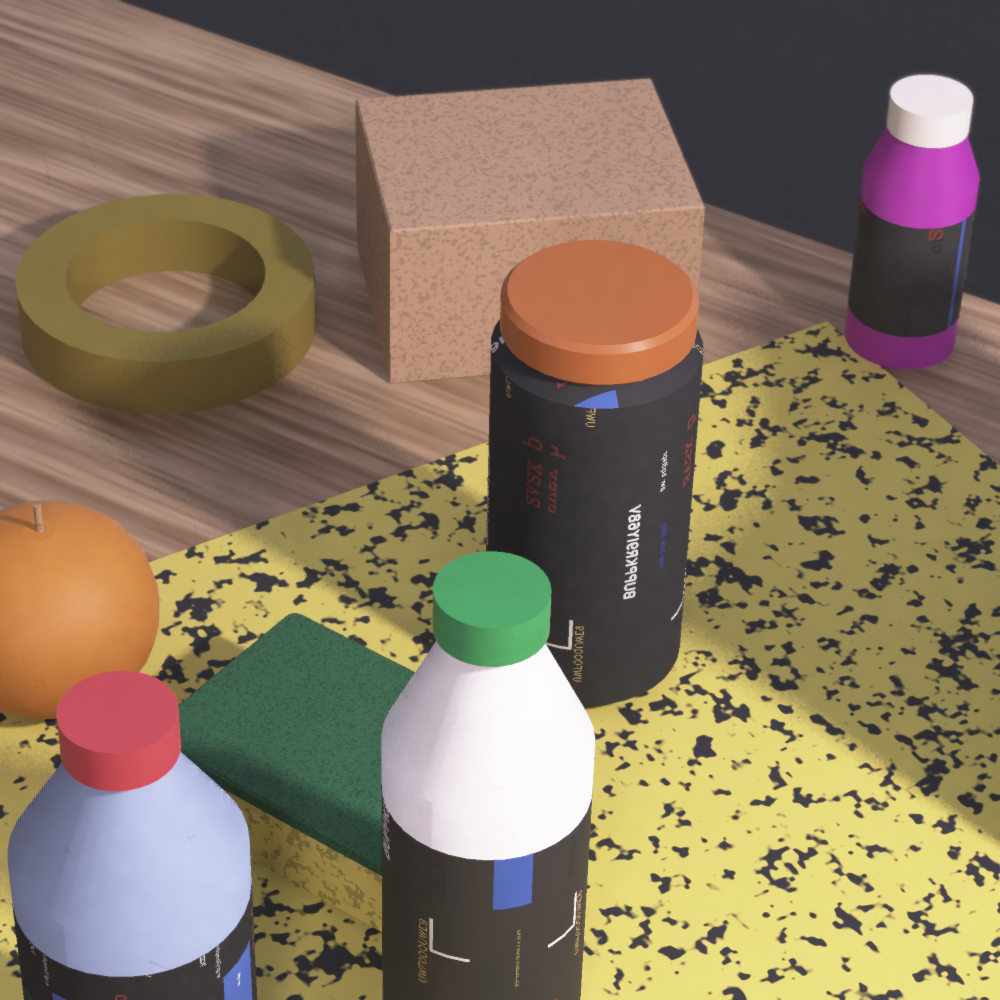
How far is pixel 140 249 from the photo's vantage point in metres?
1.130

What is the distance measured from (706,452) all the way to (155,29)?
1.257 feet

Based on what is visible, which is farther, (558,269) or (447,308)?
(447,308)

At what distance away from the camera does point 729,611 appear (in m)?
0.983

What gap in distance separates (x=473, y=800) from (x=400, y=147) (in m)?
0.408

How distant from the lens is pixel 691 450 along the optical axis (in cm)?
89.6

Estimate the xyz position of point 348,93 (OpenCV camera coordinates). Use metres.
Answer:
(-0.066, -0.177, 1.249)

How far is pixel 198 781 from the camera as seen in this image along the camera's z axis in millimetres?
730

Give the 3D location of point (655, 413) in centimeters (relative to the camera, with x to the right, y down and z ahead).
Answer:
(4.7, -2.6, 86.7)

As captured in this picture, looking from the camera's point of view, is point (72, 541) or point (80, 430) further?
point (80, 430)

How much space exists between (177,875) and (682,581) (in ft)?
0.865

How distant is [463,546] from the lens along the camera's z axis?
1.007m

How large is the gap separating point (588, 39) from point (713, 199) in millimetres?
270

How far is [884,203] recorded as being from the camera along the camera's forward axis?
1.056 metres

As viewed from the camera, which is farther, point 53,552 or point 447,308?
point 447,308

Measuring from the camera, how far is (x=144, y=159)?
1.204 m

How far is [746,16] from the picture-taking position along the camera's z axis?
2.536m
